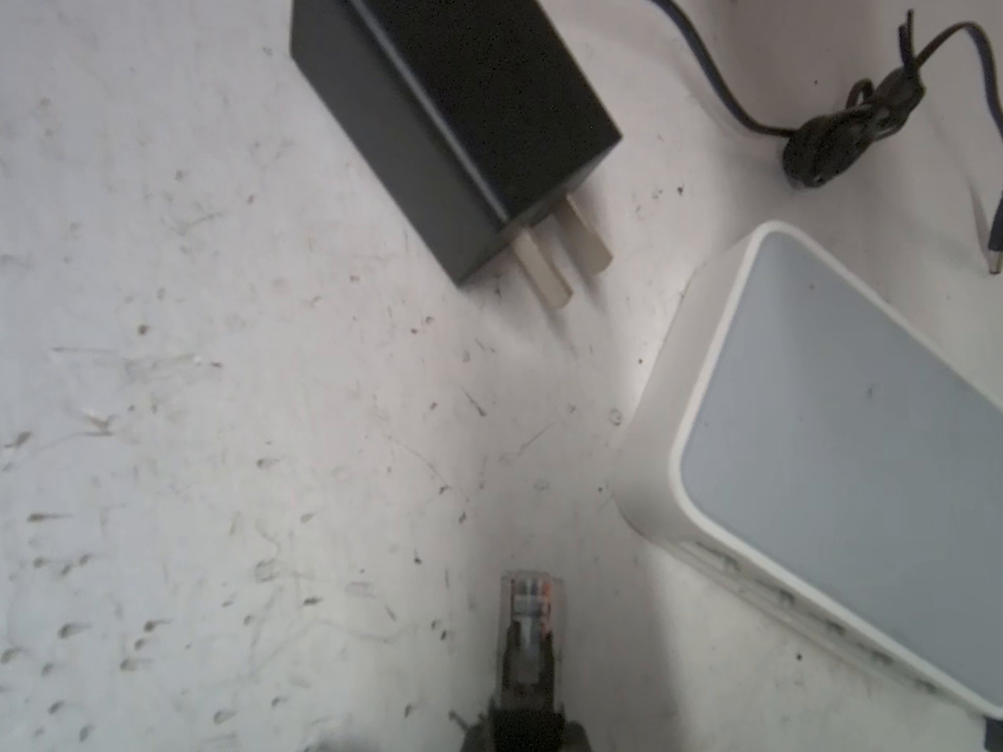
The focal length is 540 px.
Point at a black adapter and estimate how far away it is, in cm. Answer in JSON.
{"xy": [440, 66], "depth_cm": 8.4}
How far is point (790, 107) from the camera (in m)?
0.17
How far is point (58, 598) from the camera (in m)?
0.08
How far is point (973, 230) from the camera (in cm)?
20.7
